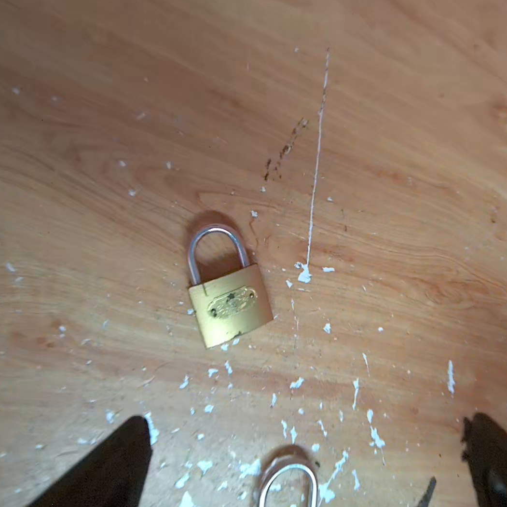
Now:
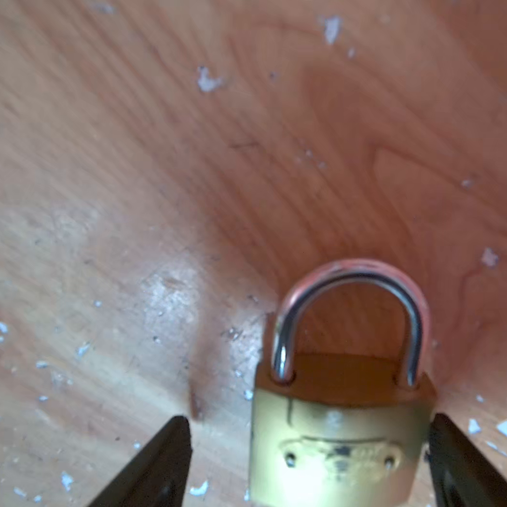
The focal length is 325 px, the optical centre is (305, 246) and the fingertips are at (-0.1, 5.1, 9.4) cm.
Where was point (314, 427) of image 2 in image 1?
[216, 289]
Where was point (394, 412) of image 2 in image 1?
[241, 273]
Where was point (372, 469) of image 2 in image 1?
[247, 301]
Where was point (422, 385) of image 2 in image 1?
[252, 263]
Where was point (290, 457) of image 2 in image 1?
[213, 310]
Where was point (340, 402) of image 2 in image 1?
[219, 276]
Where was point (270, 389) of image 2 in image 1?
[194, 286]
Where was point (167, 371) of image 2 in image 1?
[148, 316]
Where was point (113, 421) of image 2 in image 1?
[128, 359]
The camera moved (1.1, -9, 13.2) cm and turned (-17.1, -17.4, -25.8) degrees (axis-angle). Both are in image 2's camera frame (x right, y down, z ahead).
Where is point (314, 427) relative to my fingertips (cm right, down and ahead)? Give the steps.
Match in image 1: (216, 289)
Lens distortion: small
Corrected for the turn = (216, 289) rotated by (17.1, 17.4, 25.8) degrees = (326, 173)
Disparity in y = 173 - 427 = -254 px
Pixels from centre = 173 - 246 = -73 px
Depth = (focal length × move down - pixels from centre × move ahead) / disparity = (325 × (-9) - (-73) × 13.2) / (-254) = (-2925 - (-963.6)) / (-254) = -1961.4 / (-254) = 7.7 cm
Right of the camera ≈ 0.2 cm
Down from the camera ≈ 4.0 cm
Offset = (right, down, depth) - fingertips = (0.2, 4.0, 7.7) - (-0.1, 5.1, 9.4) = (0.3, -1.1, -1.7) cm
Would closing now pinch that exact spot? maybe
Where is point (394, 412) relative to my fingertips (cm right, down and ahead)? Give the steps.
Match in image 1: (241, 273)
Lens distortion: small
Corrected for the turn = (241, 273) rotated by (17.1, 17.4, 25.8) degrees = (354, 169)
Disparity in y = 169 - 412 = -243 px
Pixels from centre = 169 - 246 = -77 px
Depth = (focal length × move down - pixels from centre × move ahead) / disparity = (325 × (-9) - (-77) × 13.2) / (-243) = (-2925 - (-1016.4)) / (-243) = -1908.6 / (-243) = 7.9 cm
Right of the camera ≈ 2.1 cm
Down from the camera ≈ 3.7 cm
Offset = (right, down, depth) - fingertips = (2.1, 3.7, 7.9) - (-0.1, 5.1, 9.4) = (2.2, -1.4, -1.5) cm
Would closing now pinch that exact spot? no
